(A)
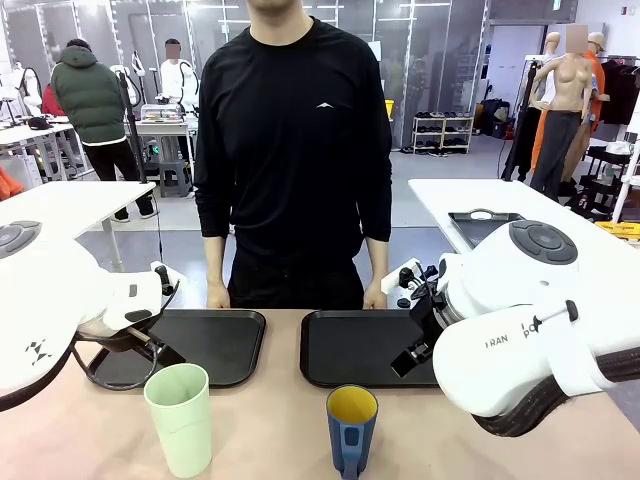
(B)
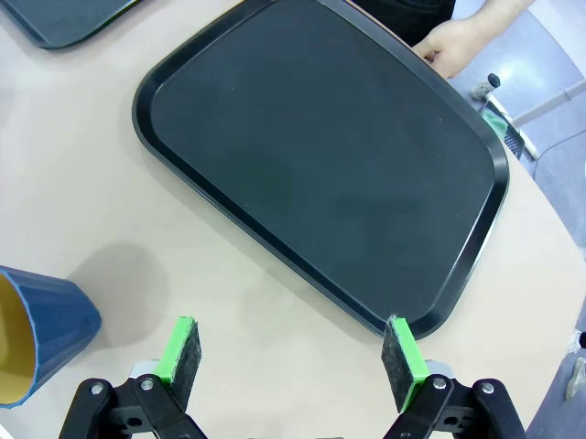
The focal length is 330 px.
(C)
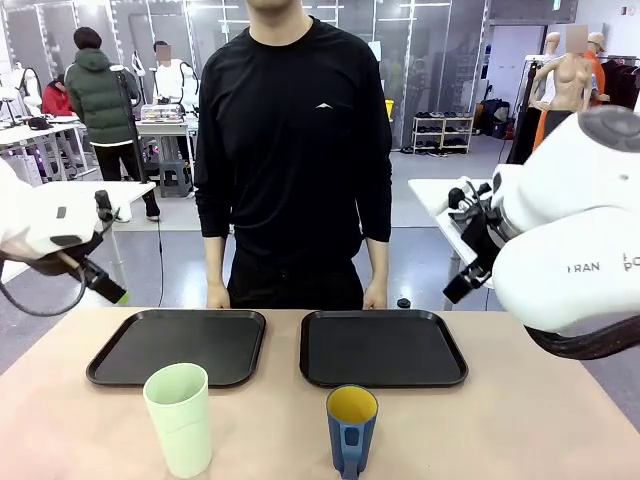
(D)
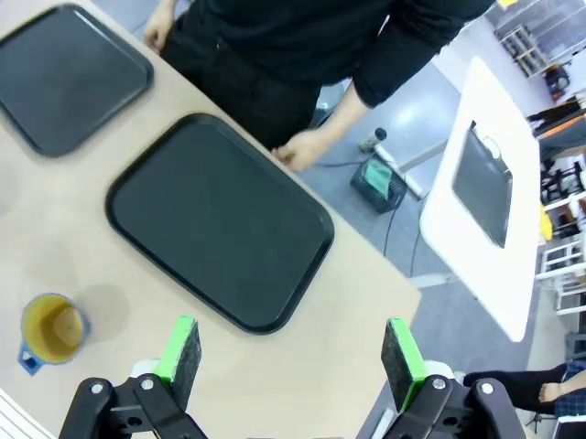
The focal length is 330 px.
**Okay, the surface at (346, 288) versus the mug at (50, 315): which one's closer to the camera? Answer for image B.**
It looks like the mug at (50, 315) is nearer.

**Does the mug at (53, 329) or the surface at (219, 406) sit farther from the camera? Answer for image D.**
The surface at (219, 406).

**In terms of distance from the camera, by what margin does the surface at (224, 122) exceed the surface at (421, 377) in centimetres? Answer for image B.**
My estimate is 17.9cm.

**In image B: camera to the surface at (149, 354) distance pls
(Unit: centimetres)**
That's 23.1cm.

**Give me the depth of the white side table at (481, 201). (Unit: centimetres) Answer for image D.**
The white side table at (481, 201) sits about 92.8cm away.

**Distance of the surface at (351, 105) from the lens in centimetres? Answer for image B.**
Estimated at 29.8cm.

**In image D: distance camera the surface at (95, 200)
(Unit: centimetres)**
That's 43.4cm.

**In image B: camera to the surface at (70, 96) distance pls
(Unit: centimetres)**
The depth is 24.4cm.

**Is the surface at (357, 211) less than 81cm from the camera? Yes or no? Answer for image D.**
No.

